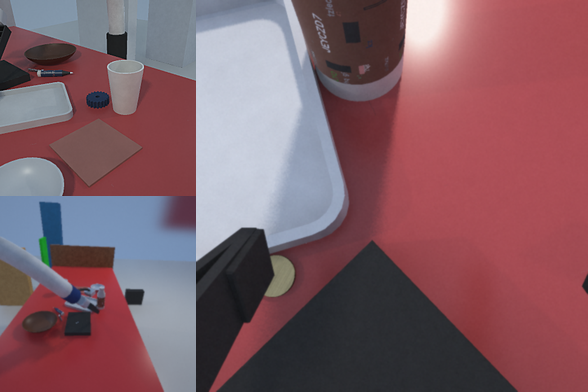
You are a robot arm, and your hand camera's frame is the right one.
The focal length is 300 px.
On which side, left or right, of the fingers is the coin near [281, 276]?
left
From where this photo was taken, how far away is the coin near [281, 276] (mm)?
138
